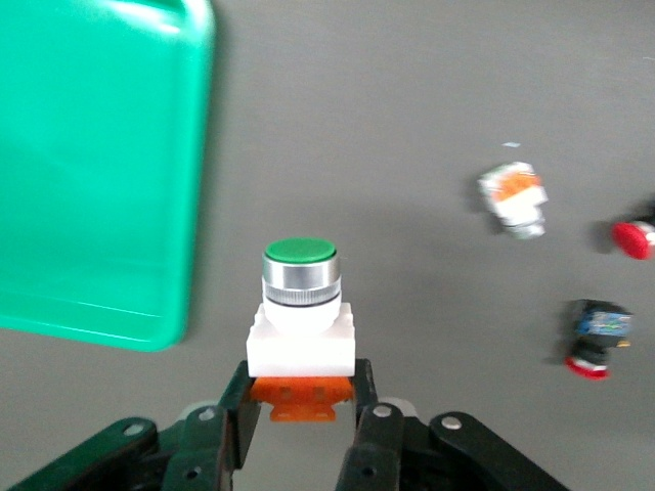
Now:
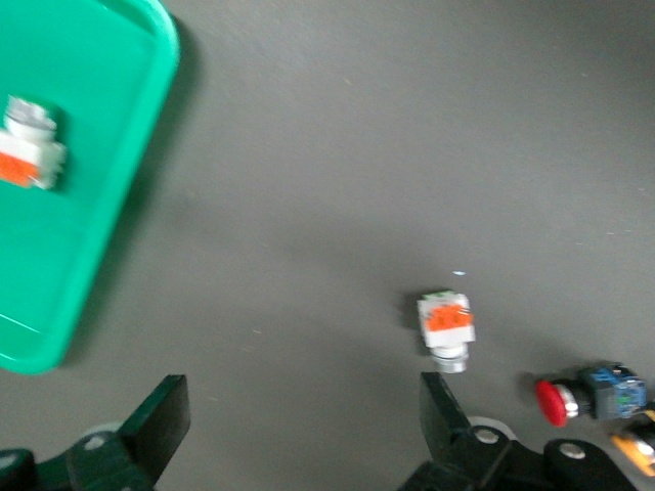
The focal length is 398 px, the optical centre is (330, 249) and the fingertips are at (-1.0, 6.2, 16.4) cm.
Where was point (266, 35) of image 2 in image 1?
out of view
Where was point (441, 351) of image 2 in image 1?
[515, 220]
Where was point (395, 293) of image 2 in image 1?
[455, 182]
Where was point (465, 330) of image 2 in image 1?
[535, 193]
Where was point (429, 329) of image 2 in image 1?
[499, 201]
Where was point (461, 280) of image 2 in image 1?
[516, 151]
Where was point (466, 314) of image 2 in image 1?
[532, 177]
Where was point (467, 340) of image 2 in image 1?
[539, 202]
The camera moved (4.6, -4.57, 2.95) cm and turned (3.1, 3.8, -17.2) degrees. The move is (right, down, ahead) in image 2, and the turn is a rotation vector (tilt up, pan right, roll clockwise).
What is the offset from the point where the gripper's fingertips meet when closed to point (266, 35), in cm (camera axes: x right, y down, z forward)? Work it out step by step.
Same point in image 1: out of view, so can't triangulate
Depth by eye ≈ 28.4 cm
Right of the camera ≈ -4.6 cm
Down from the camera ≈ -15.5 cm
Offset = (right, down, depth) - fingertips = (-4.6, -15.5, 28.4) - (-1.0, 6.2, 16.4) = (-3.6, -21.7, 12.0) cm
If I closed now, would that point be between the fingertips? no
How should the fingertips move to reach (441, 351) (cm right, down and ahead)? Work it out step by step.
Same point in image 1: (515, 220)
Lens distortion: small
Without the rotation = (515, 220) rotated by (-3.1, -3.8, 17.2) degrees = (481, 292)
Shift in y = 292 - 351 = -59 px
Pixels from centre = 292 - 249 = 43 px
Depth = (focal length × move down - pixels from centre × move ahead) / shift = (398 × (-4.57) - 43 × 2.95) / (-59) = (-1818.86 - 126.85) / (-59) = -1945.71 / (-59) = 33.0 cm
Right of the camera = (x - centre x) × depth / focal length = (441 - 330) × 33.0 / 398 = 9.2 cm
Down from the camera = (y - centre y) × depth / focal length = (351 - 249) × 33.0 / 398 = 8.5 cm
Offset = (right, down, depth) - fingertips = (9.2, 8.5, 33.0) - (-1.0, 6.2, 16.4) = (10.2, 2.3, 16.6) cm
If I closed now, would that point be between the fingertips? no
